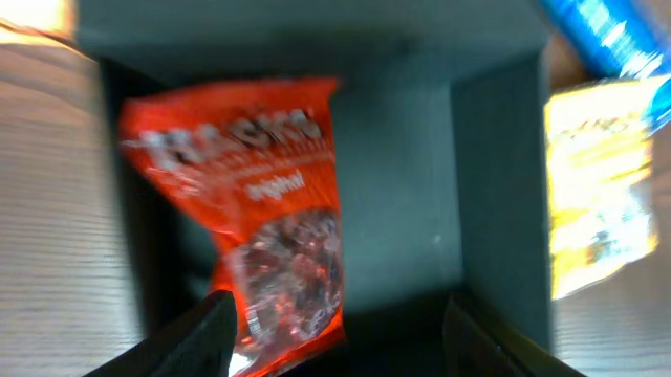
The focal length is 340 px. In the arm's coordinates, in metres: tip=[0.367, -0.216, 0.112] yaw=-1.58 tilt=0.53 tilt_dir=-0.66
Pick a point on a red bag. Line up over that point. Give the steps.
Red bag: at (226, 141)
Where the gripper would land: (286, 253)
Error right in the picture ~ -0.026 m
Error up in the picture ~ 0.052 m
Picture right, in the arm's axes = (cos(yaw), sin(yaw)) = (cos(-1.58), sin(-1.58)) = (-0.009, -1.000)
Picture up, in the arm's axes = (-sin(yaw), cos(yaw)) = (1.000, -0.009)
Move = error right * picture right + error up * picture up = -0.026 * (-0.009, -1.000) + 0.052 * (1.000, -0.009) = (0.052, 0.026) m
New position = tip + move = (0.367, -0.216) + (0.052, 0.026) = (0.419, -0.190) m
Distance to move = sqrt(0.052**2 + 0.026**2) = 0.058 m
Lined up to begin with (within 0.02 m)? 0.058 >= 0.02, so no
